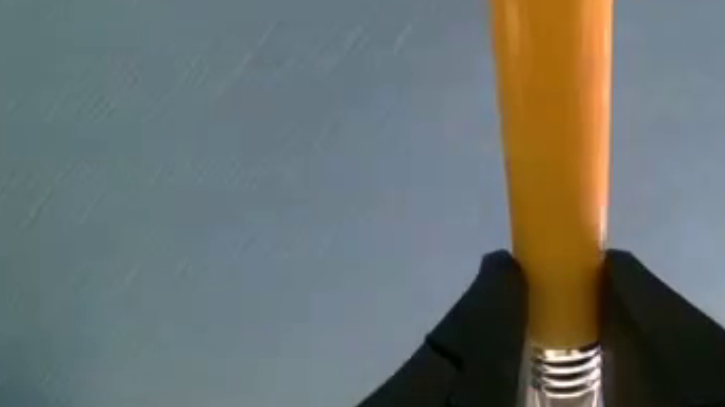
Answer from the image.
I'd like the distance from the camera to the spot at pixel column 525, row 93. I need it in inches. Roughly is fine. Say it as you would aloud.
three inches
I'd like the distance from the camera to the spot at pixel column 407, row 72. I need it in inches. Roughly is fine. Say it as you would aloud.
six inches
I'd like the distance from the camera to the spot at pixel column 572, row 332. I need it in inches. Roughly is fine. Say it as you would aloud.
four inches
